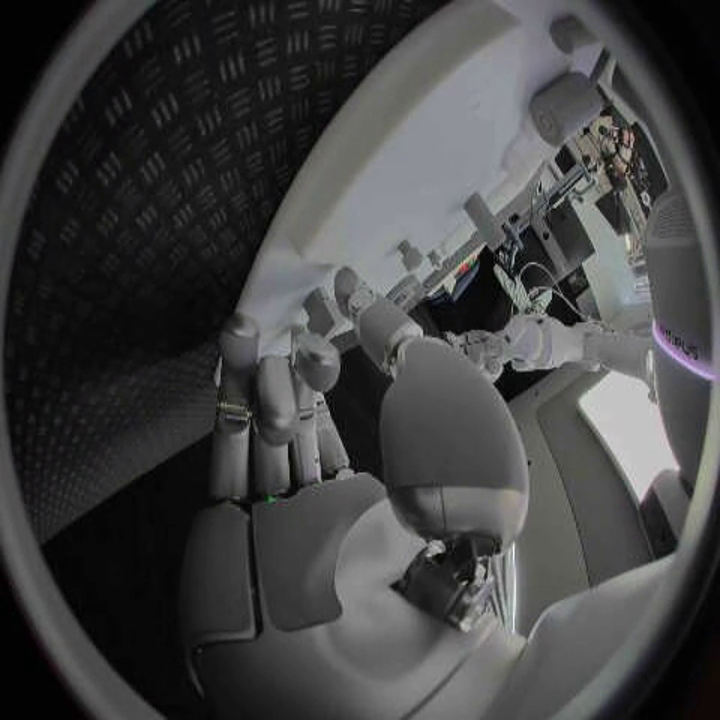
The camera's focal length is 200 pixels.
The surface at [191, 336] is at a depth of 3 inches.
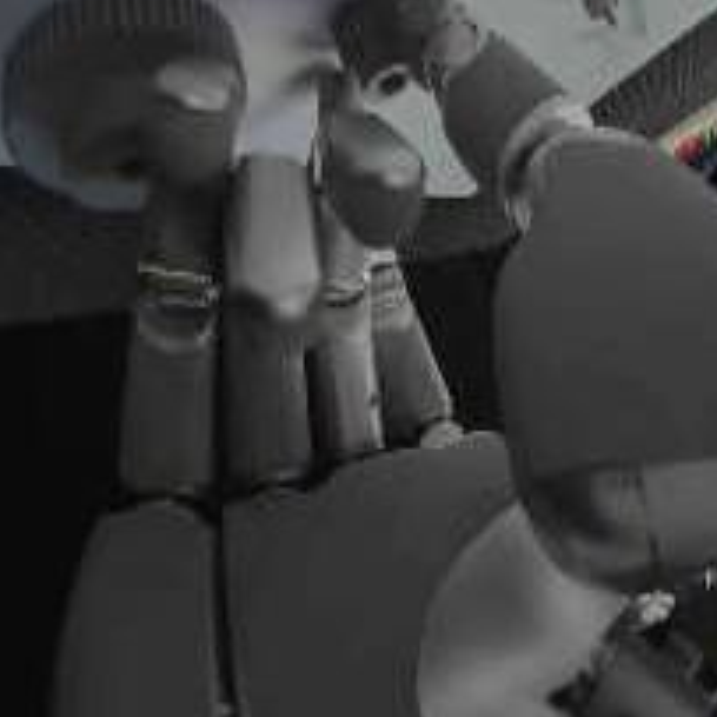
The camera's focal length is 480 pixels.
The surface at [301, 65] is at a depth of 5 inches.
